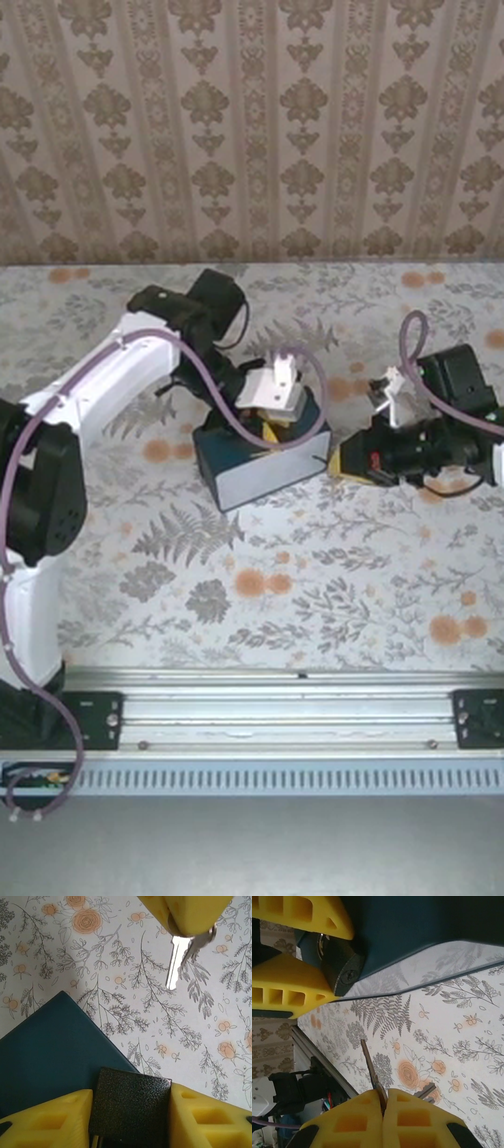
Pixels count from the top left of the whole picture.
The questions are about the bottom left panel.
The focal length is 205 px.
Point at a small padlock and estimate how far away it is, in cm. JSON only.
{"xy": [130, 1098], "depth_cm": 8.4}
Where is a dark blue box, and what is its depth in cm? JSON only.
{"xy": [33, 1053], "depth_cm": 10.3}
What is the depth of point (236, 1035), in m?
0.23
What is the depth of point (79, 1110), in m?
0.07
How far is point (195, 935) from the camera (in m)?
0.10
